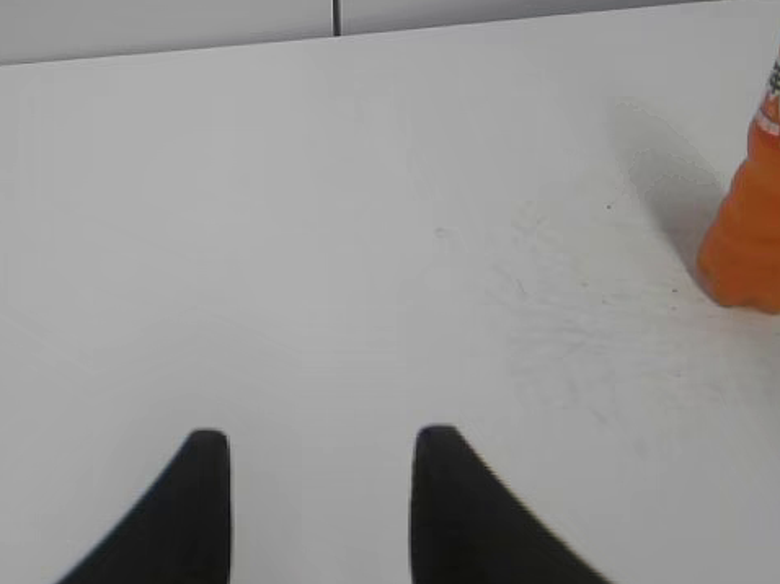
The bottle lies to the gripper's right.
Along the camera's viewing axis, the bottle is 0.457 m out.
